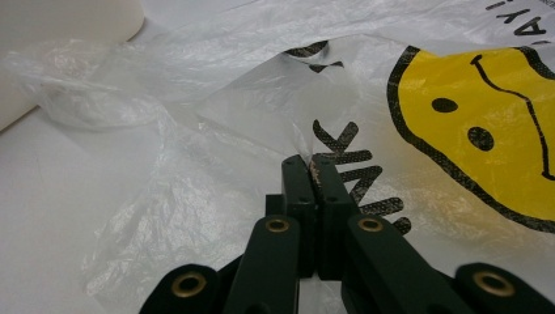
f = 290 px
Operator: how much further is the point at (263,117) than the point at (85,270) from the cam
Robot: Approx. 38 millimeters
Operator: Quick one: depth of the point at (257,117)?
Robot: Approx. 185 millimeters
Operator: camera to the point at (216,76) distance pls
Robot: Approx. 215 millimeters
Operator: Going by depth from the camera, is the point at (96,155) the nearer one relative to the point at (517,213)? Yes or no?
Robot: No
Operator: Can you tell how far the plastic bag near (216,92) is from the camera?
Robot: Approx. 203 millimeters
